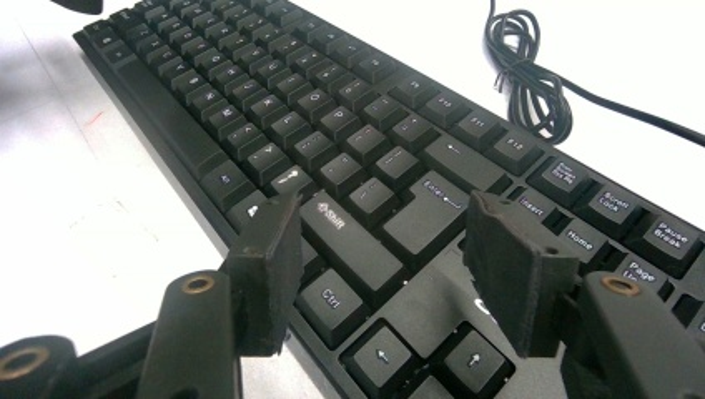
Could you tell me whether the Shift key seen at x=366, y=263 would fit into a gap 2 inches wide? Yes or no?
yes
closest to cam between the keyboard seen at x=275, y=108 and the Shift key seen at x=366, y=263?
Shift key
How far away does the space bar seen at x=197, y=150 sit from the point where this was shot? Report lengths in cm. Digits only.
16.8
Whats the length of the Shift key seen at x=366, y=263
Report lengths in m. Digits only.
0.047
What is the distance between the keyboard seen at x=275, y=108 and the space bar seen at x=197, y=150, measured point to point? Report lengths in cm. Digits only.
4.2
